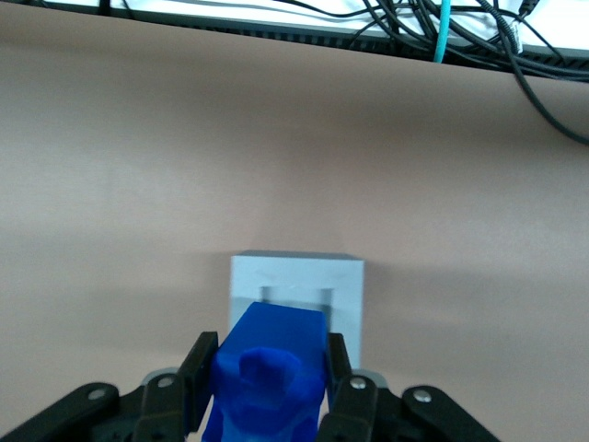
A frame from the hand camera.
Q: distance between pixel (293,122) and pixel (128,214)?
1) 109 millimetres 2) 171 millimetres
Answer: 2)
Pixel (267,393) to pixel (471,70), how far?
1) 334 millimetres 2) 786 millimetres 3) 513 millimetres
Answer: 1)
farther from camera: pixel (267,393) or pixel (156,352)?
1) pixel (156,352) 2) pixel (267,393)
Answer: 1)
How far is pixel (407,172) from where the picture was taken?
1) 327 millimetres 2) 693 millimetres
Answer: 1)
